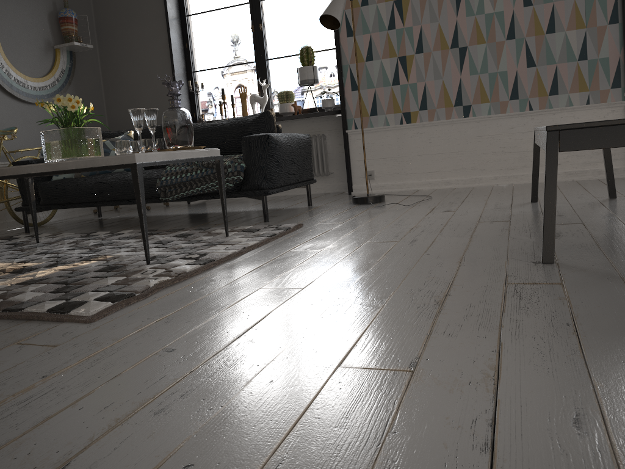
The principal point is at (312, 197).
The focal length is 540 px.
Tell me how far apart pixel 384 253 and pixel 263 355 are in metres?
1.09

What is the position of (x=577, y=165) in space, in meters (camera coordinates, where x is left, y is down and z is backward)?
(-2.15, -0.26, -4.38)

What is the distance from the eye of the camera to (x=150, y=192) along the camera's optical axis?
381cm

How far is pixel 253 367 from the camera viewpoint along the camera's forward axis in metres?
1.16

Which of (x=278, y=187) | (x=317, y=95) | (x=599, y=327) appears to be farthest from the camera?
(x=317, y=95)

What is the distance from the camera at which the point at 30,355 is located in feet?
4.53

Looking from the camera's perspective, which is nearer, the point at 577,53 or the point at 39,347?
the point at 39,347

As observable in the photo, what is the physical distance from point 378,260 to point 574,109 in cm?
304

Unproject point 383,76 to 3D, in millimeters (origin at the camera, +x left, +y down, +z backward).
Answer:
(-640, -1093, -4858)

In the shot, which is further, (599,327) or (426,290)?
(426,290)

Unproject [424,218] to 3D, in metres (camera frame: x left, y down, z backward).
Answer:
(-0.64, 0.12, -3.10)

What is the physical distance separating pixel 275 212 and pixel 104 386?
9.93ft

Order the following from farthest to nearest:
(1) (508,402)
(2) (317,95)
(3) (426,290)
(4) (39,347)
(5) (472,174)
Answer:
(2) (317,95) > (5) (472,174) > (3) (426,290) > (4) (39,347) > (1) (508,402)

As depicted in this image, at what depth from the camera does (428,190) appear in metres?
4.67

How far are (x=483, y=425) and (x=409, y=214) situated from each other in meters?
2.49

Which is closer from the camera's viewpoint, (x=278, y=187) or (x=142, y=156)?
(x=142, y=156)

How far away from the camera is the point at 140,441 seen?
0.89 meters

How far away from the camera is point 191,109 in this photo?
582 centimetres

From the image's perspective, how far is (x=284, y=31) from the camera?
37.8 metres

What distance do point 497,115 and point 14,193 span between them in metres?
4.15

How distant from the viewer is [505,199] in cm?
360

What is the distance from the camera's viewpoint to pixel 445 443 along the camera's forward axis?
0.80 m

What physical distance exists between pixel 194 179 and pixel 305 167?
0.87 metres
